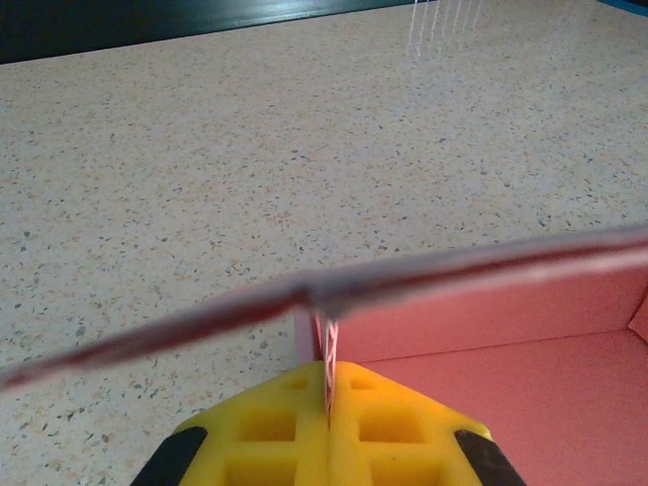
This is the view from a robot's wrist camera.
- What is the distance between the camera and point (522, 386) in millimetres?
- 161 millimetres
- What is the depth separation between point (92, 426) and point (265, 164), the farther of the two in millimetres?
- 117 millimetres
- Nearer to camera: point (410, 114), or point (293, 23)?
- point (410, 114)
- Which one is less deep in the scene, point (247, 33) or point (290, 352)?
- point (290, 352)
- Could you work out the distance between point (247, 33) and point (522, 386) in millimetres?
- 433 millimetres
